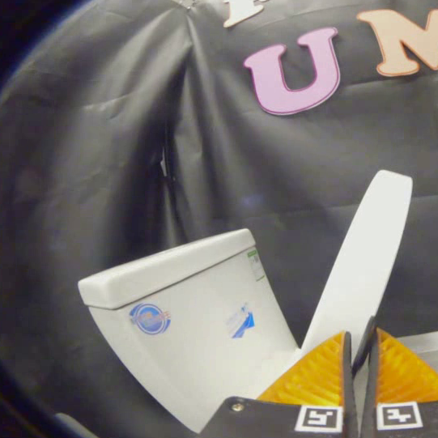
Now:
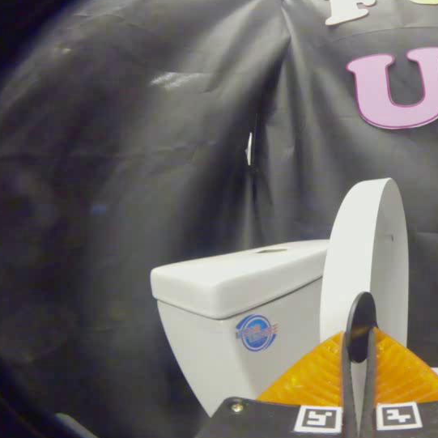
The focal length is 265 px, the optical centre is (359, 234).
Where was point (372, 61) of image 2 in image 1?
[265, 53]
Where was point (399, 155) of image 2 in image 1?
[300, 137]
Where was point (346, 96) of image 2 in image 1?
[246, 92]
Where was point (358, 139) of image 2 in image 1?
[261, 130]
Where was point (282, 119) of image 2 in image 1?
[188, 126]
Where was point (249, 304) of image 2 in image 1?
[138, 294]
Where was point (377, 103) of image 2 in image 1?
[274, 92]
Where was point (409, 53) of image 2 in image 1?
[299, 39]
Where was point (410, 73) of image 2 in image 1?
[301, 57]
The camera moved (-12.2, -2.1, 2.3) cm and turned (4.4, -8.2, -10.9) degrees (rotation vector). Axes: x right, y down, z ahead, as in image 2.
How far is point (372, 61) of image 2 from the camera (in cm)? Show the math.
Same point in image 1: (265, 53)
Lens distortion: too large to triangulate
Estimated depth: about 68.1 cm
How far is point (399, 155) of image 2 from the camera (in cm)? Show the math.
Same point in image 1: (300, 137)
Lens distortion: too large to triangulate
Estimated depth: about 68.5 cm
